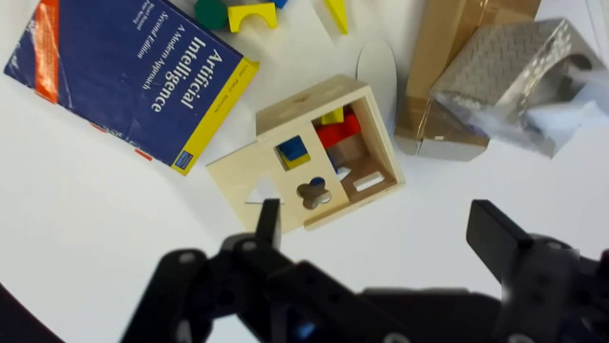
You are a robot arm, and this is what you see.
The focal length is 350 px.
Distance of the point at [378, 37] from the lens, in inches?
19.9 in

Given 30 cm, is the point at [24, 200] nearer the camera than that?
no

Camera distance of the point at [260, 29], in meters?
0.480 m

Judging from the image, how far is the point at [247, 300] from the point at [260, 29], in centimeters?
43.7 cm

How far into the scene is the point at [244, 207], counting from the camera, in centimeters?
42.9 cm

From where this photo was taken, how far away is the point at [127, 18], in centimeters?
41.8 cm

